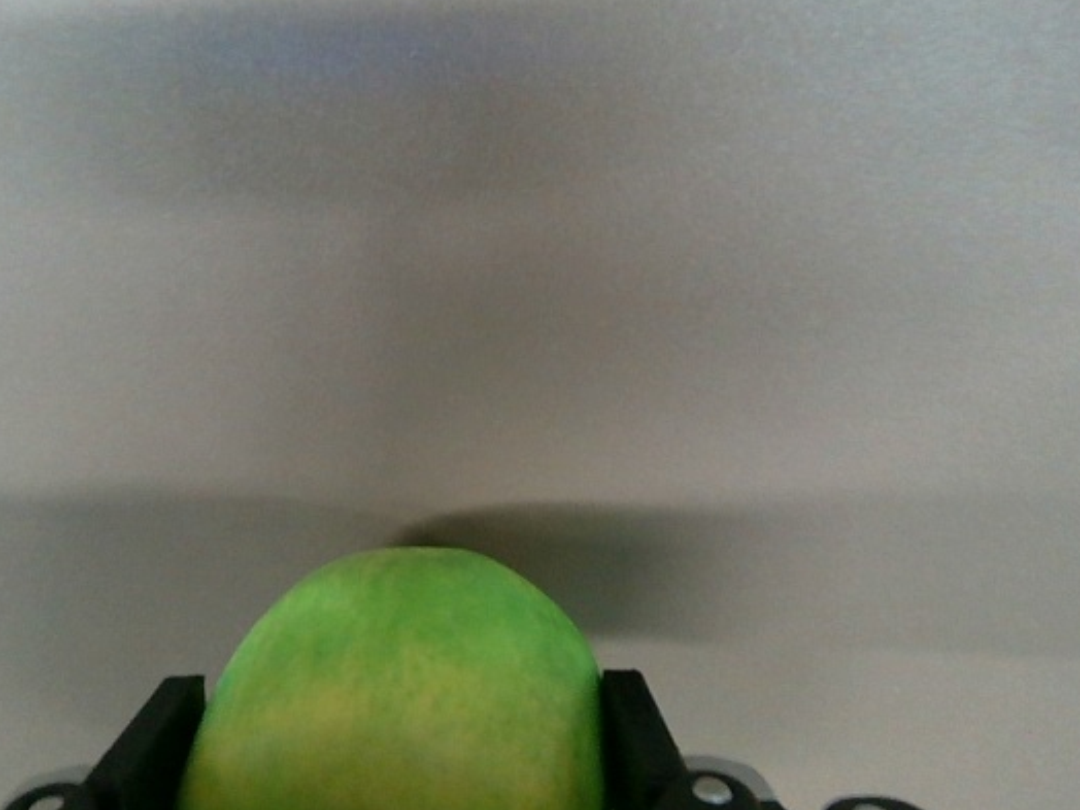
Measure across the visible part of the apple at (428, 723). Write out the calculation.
True size ≈ 6.5 cm
Edge pixels: (203, 723), (598, 723)
Apparent size = 598 − 203 = 395 px
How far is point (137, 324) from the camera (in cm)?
15.8
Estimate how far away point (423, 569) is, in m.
0.142
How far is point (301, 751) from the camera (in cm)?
11.6
